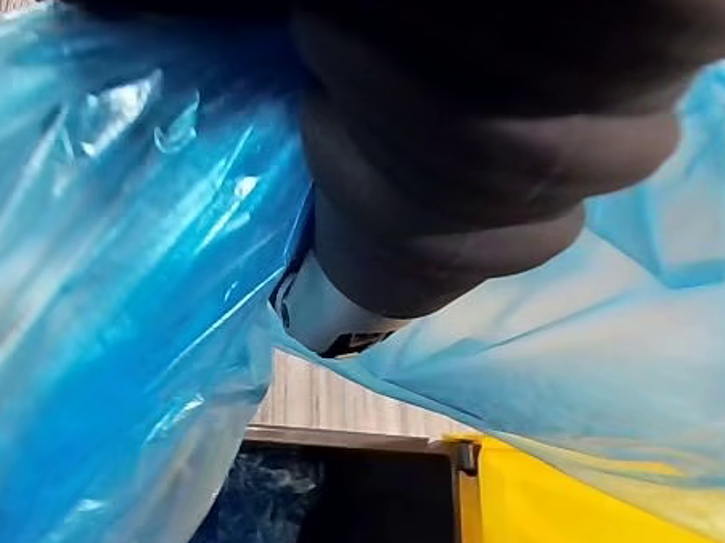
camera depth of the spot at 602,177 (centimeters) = 6.5
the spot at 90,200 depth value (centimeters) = 8.7
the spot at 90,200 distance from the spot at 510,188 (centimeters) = 7.3
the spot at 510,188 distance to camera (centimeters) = 6.5
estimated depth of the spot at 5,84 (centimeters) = 8.1
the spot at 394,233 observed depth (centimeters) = 7.9
